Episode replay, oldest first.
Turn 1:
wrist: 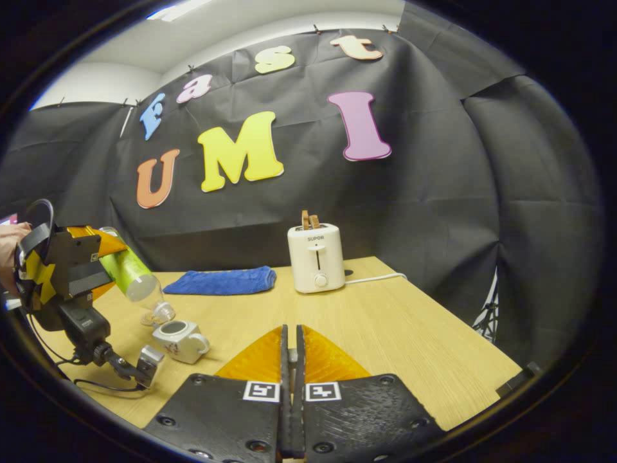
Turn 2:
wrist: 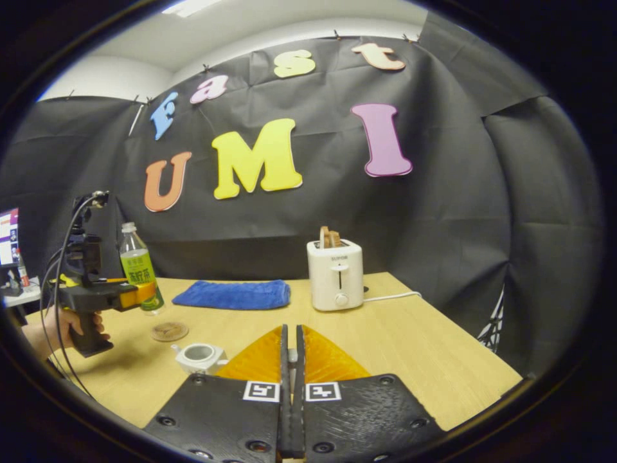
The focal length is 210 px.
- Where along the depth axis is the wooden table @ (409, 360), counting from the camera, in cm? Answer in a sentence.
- It's about 22.6cm away.
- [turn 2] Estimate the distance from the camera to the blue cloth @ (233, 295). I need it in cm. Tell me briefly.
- Somewhere near 54.7cm.
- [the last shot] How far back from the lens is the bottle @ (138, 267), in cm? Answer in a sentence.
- It's about 24.5cm away.
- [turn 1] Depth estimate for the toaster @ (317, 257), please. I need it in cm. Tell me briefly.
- Maybe 45.8cm.
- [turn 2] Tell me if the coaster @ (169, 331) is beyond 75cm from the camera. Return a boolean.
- false
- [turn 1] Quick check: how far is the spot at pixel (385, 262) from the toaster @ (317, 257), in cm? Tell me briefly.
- Around 34.8cm, point to point.
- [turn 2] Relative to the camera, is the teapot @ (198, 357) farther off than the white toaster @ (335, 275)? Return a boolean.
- false
